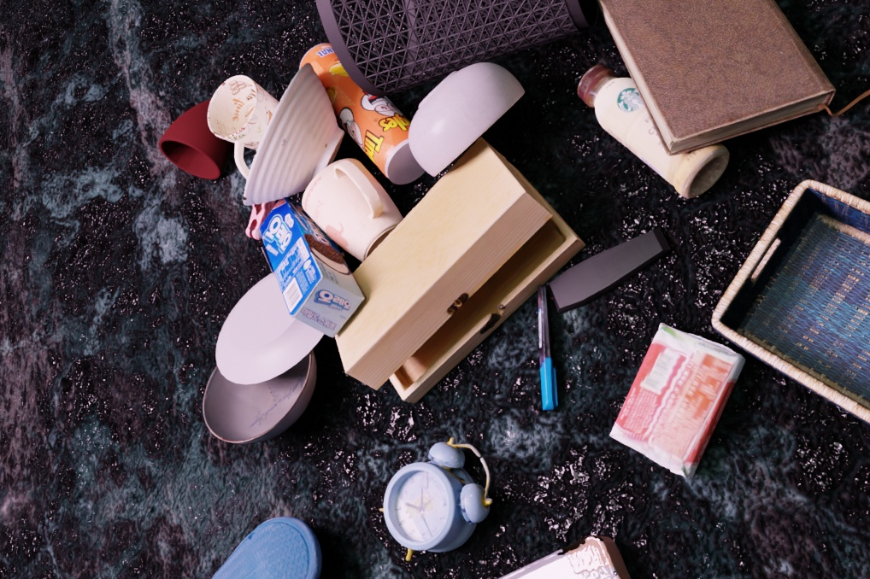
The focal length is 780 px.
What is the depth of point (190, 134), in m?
1.020
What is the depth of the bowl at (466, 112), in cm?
80.9
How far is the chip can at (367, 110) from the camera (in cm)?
92.8
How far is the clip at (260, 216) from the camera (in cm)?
100.0
